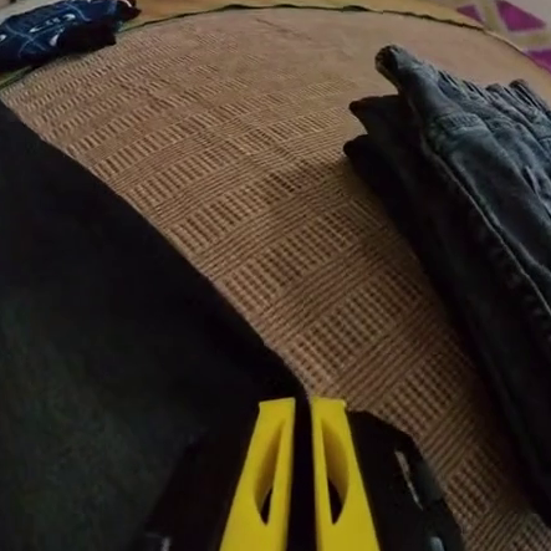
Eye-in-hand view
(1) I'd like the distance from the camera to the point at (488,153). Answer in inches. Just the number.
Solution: 8.0
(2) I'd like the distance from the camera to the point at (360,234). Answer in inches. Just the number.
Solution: 10.7
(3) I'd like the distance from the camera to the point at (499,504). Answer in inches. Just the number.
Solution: 6.0
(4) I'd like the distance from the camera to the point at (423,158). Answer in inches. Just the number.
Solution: 9.1
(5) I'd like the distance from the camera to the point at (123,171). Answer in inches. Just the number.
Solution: 12.0
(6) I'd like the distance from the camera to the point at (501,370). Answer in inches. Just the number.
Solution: 6.9
